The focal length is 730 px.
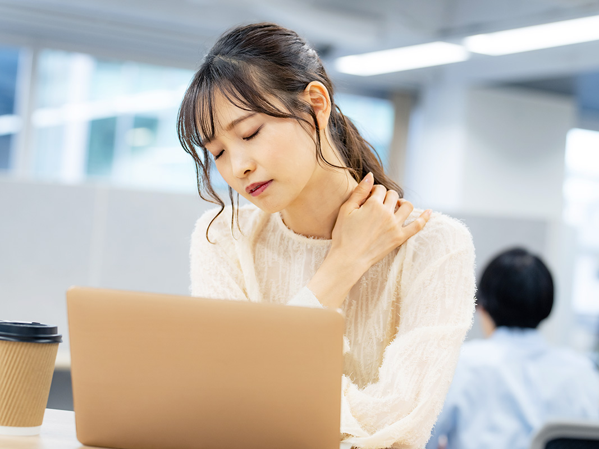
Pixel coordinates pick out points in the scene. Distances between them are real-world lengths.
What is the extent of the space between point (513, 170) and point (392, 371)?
4893 millimetres

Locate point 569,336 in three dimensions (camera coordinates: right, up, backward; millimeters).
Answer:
(1597, -662, -4273)

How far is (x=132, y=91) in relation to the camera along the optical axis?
5472 mm

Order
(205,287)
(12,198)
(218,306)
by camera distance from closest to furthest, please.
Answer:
(218,306) → (205,287) → (12,198)

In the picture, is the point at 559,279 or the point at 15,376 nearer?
the point at 15,376

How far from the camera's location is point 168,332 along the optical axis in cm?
75

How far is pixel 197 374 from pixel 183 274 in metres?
2.28

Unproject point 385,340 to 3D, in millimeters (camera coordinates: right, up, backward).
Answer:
(146, -198, -1233)

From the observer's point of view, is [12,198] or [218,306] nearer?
[218,306]

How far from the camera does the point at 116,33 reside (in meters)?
5.08

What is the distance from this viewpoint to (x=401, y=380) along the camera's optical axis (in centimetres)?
99

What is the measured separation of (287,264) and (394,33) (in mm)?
3652

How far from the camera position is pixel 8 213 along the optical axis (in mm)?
2791

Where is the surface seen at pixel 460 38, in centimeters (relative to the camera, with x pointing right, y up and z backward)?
(102, 118, -459)

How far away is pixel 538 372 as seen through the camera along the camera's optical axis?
2173 mm

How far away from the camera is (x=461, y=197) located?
5387 millimetres

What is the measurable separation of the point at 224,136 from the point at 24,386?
17.0 inches

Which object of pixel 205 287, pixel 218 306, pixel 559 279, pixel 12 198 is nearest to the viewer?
pixel 218 306

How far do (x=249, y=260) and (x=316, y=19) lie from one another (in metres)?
3.29

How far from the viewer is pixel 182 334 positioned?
75cm

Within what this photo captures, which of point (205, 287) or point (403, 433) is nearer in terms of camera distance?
point (403, 433)

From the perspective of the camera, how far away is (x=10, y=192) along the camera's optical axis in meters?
2.80

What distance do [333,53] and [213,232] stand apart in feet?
13.8
